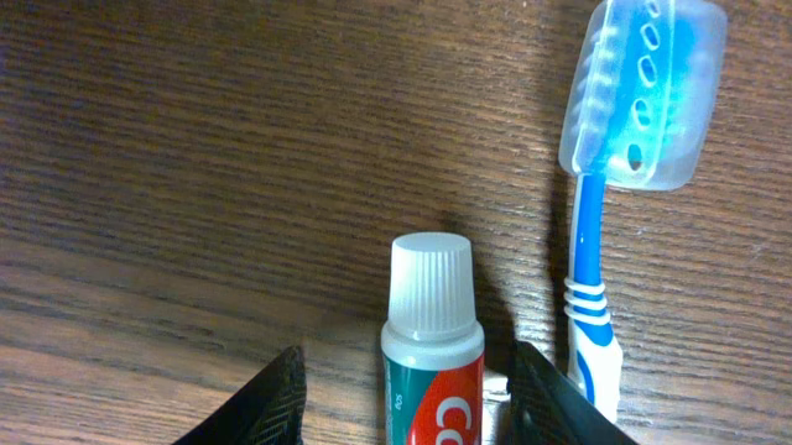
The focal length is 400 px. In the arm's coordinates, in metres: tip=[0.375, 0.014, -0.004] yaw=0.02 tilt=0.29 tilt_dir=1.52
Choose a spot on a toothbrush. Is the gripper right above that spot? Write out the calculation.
Toothbrush: pixel (647, 74)
Where the gripper would land: (391, 368)
Gap right in the picture ≈ 0.046 m
Gap up in the picture ≈ 0.065 m
Picture right, in the arm's axes = (cos(yaw), sin(yaw)) = (cos(0.02), sin(0.02)) = (1.000, 0.020)
Picture up, in the arm's axes = (-sin(yaw), cos(yaw)) = (-0.020, 1.000)
Move = gap right * picture right + gap up * picture up = 0.046 * (1.000, 0.020) + 0.065 * (-0.020, 1.000) = (0.045, 0.066) m
New position = tip + move = (0.375, 0.014) + (0.045, 0.066) = (0.420, 0.080) m
Length of the move = sqrt(0.045^2 + 0.066^2) = 0.080 m
Lined up (within 0.02 m)? 0.080 >= 0.02, so no
